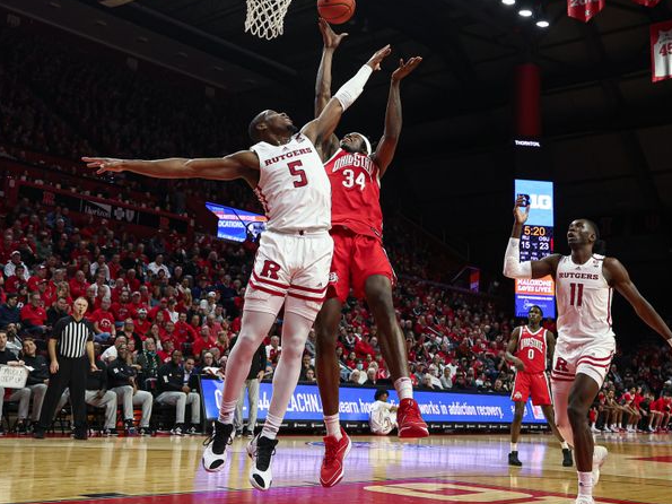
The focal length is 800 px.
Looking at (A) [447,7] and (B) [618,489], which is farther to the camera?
(A) [447,7]

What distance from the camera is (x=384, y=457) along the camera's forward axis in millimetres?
10254

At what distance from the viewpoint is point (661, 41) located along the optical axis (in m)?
18.3

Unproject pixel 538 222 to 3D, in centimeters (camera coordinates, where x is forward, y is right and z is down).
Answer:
(2315, 591, -88)

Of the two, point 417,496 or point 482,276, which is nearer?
point 417,496

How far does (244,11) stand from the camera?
25.5m

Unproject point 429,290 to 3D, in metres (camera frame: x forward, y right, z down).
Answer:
(28.93, 3.41, 1.42)

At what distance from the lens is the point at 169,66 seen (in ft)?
95.2

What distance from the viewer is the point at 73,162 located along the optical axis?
74.3ft

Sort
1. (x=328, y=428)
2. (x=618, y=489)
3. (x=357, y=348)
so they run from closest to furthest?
1. (x=328, y=428)
2. (x=618, y=489)
3. (x=357, y=348)

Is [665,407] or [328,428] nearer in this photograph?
[328,428]

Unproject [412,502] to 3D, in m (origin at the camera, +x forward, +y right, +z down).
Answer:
(5.63, 0.54, 1.76)

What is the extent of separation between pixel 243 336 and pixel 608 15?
77.0 feet

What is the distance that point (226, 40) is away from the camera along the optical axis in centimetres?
2663

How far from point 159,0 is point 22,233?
1085 cm

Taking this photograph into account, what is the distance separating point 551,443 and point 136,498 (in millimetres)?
12905

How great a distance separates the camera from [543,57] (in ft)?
89.7

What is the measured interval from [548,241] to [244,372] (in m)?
19.3

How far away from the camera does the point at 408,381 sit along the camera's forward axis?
5181mm

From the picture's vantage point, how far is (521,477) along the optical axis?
831 cm

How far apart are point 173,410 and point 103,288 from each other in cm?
286

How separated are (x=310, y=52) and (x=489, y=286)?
13691 mm

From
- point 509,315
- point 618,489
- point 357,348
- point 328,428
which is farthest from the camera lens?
point 509,315
